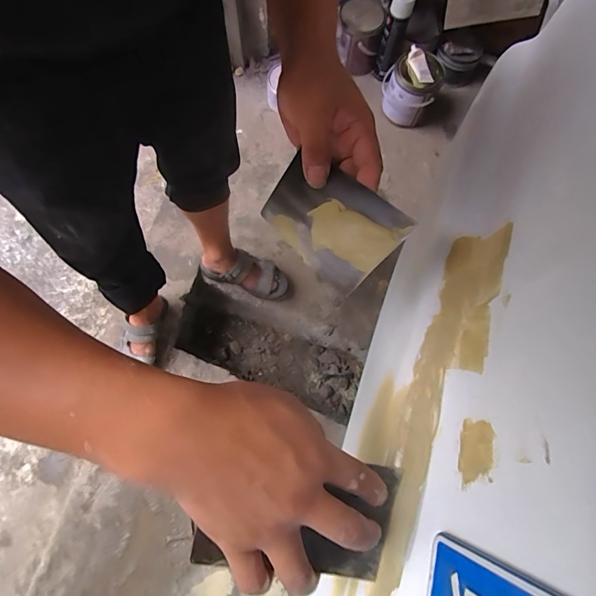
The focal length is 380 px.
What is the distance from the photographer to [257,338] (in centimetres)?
124.1

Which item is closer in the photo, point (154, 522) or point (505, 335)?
point (505, 335)

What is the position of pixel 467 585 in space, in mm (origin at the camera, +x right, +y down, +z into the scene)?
(92, 156, 207)

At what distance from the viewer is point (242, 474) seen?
0.665 feet

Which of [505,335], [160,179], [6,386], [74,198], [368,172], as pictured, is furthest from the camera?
[160,179]

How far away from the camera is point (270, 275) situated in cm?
108.1

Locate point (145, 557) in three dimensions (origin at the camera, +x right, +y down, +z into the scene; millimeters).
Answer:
(-361, 611, 901)

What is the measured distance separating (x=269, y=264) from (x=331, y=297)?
200 mm

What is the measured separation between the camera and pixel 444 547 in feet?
0.766

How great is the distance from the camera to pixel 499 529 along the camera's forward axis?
20.2cm

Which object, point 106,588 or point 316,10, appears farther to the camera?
point 106,588

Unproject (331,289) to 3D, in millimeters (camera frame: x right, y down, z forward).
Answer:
(96, -26, 1116)

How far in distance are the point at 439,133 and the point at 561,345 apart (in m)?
1.300

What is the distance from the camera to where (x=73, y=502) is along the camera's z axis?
0.903 metres

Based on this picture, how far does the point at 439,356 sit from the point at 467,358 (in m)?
0.029

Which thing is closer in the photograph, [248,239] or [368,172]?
[368,172]

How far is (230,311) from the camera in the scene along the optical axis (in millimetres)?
1253

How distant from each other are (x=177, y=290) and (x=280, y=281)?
0.293 m

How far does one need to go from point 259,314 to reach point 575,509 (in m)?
1.121

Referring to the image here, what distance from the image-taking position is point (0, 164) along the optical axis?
500 mm

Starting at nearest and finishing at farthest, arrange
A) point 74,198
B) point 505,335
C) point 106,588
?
point 505,335, point 74,198, point 106,588

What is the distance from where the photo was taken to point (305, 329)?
44.87 inches

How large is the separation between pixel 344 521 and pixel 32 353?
19.4cm
